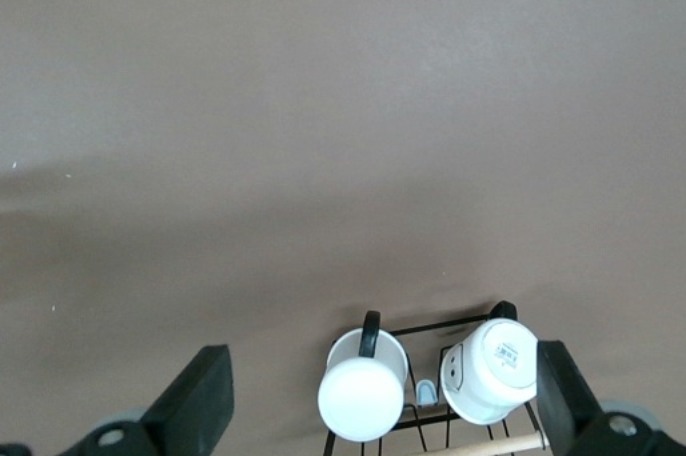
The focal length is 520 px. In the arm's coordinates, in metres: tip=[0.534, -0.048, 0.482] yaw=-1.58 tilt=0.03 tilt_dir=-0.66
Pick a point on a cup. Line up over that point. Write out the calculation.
Cup: at (361, 391)
Going straight down, the gripper lands at: (400, 176)
Offset right in the picture ≈ -0.041 m
Offset up in the picture ≈ -0.202 m
Picture right, in the arm's axes = (cos(yaw), sin(yaw)) = (cos(-1.58), sin(-1.58)) = (-0.009, -1.000)
Picture up, in the arm's axes = (-sin(yaw), cos(yaw)) = (1.000, -0.009)
Move = offset right × picture right + offset up × picture up = -0.041 × (-0.009, -1.000) + (-0.202) × (1.000, -0.009) = (-0.202, 0.043) m
New position = tip + move = (0.534, -0.048) + (-0.202, 0.043) = (0.332, -0.005) m
Distance to move = √((-0.202)² + 0.043²) = 0.207 m
Lined up before the move (within 0.02 m)? 0.207 ≥ 0.02, so no
